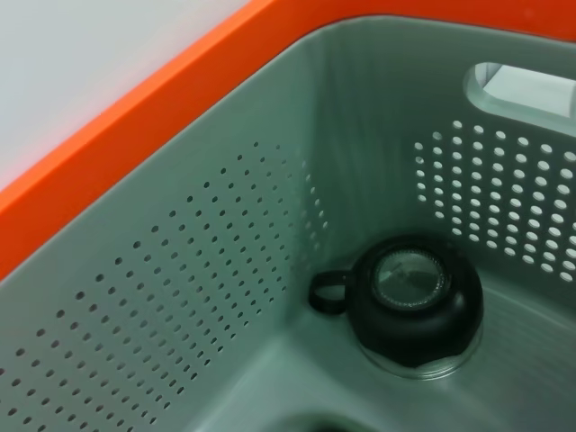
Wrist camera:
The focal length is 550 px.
Find the depth of the black teacup near (415,301).
11.2 inches
From where this photo was taken, how far away is the spot at (232,231)?
10.6 inches
Need depth of the spot at (63,24) from the camera.
7.5 inches
Compute the depth difference, the spot at (350,177) minus the spot at (232,211).
1.7 inches
